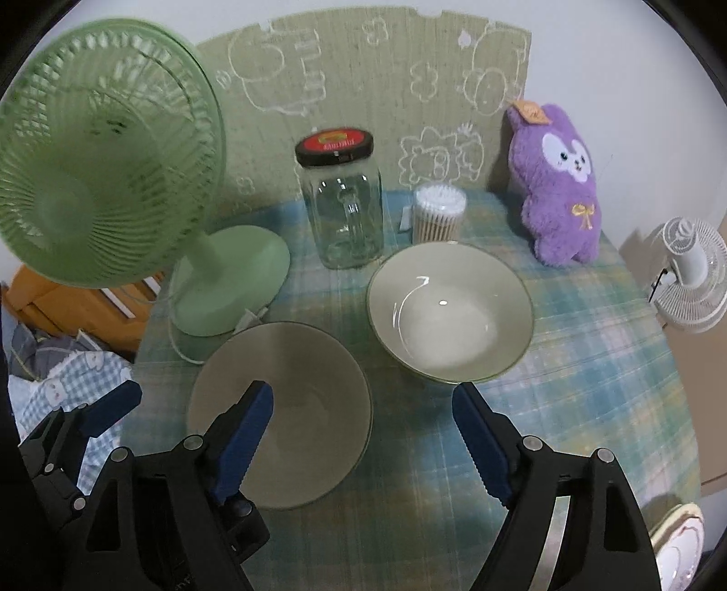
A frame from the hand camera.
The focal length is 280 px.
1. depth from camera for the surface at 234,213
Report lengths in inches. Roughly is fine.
16
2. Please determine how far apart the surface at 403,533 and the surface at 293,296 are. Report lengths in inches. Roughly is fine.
10
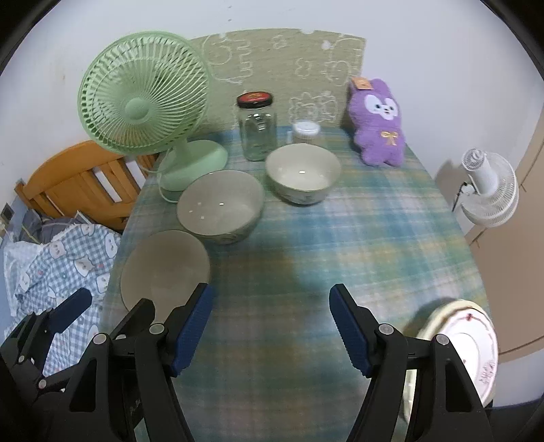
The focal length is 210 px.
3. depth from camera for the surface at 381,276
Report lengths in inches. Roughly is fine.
11
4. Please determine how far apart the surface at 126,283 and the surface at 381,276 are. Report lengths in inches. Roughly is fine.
14
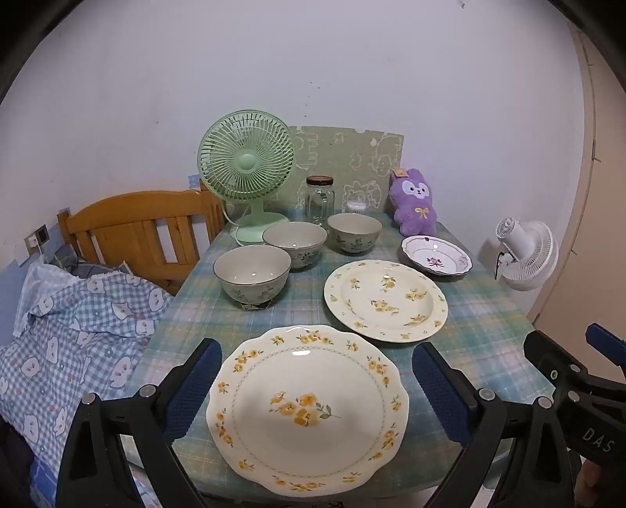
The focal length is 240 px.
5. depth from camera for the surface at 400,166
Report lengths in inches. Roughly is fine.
27
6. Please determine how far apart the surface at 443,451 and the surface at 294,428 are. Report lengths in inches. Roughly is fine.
7
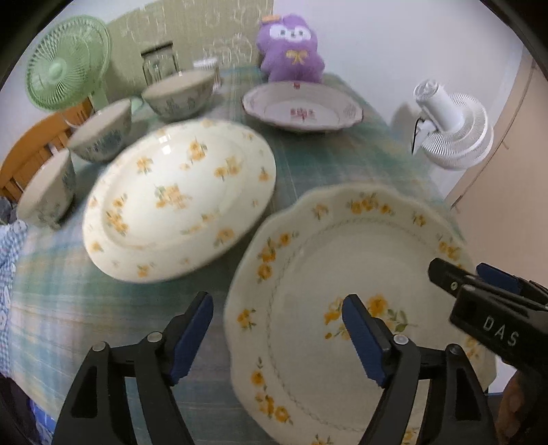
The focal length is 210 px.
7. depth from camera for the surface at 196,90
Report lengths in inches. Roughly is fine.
10
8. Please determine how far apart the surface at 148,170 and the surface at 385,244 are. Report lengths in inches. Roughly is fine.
11
